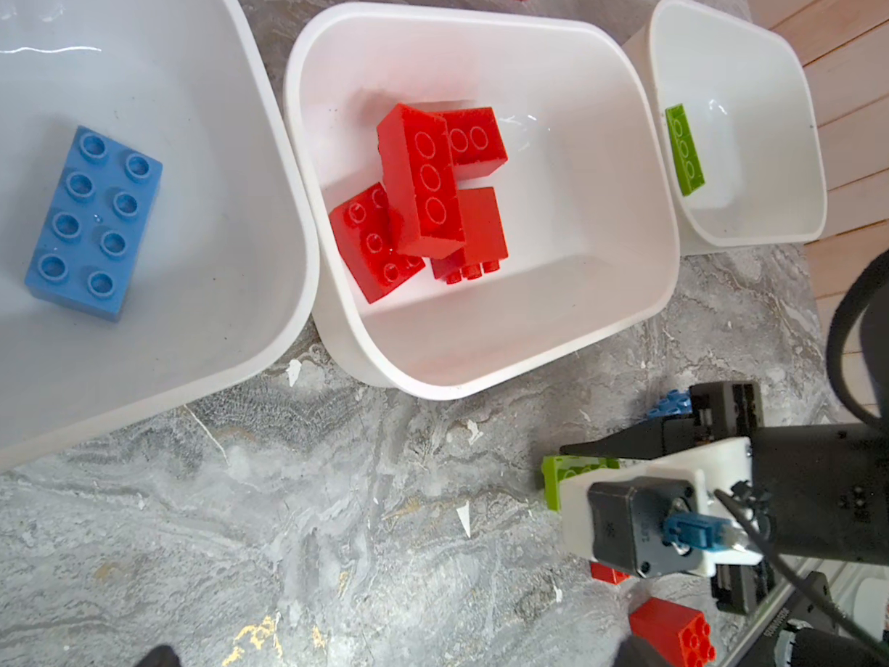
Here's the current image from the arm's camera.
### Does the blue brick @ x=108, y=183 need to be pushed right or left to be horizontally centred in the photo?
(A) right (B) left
(A)

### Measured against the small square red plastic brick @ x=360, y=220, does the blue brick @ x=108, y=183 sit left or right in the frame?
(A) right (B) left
(B)

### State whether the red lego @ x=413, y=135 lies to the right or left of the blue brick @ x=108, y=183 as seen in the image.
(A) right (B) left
(A)

